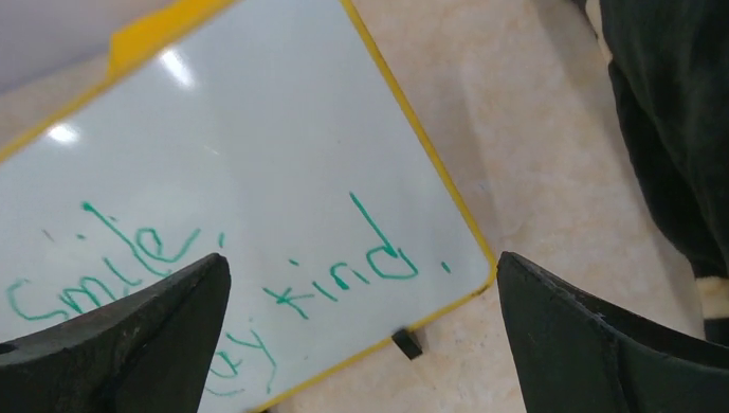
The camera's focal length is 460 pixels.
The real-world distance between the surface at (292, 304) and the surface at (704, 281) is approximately 31.3 centimeters.
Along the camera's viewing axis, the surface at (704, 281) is 33.7 centimeters out.
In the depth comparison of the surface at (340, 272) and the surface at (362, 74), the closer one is the surface at (362, 74).
